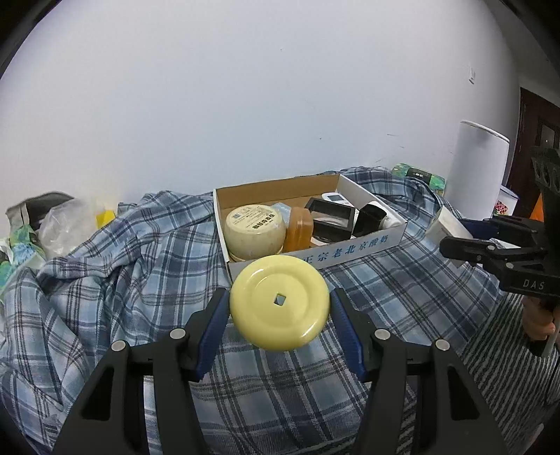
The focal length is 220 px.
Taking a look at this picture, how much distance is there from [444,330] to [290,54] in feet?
1.682

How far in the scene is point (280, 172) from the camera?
46.4 centimetres

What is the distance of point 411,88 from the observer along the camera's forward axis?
1.480ft

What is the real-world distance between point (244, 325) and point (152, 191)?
1.237ft

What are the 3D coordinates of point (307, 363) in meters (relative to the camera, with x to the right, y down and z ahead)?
(0.023, 0.105, 0.155)

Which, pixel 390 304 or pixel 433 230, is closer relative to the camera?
pixel 433 230

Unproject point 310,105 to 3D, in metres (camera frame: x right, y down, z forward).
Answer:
(0.066, -0.283, 0.399)

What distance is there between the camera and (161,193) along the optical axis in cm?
33.0

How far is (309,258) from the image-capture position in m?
0.223

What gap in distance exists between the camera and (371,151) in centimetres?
53.1

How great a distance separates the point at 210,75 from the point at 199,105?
0.063 meters

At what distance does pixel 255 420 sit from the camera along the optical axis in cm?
11.2

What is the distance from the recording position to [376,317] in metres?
0.188

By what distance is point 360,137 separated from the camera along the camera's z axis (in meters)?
0.493

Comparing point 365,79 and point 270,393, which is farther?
point 365,79

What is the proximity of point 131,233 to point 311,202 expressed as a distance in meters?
0.261

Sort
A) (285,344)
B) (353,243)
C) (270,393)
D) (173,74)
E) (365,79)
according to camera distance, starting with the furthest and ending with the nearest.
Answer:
(365,79)
(173,74)
(353,243)
(270,393)
(285,344)
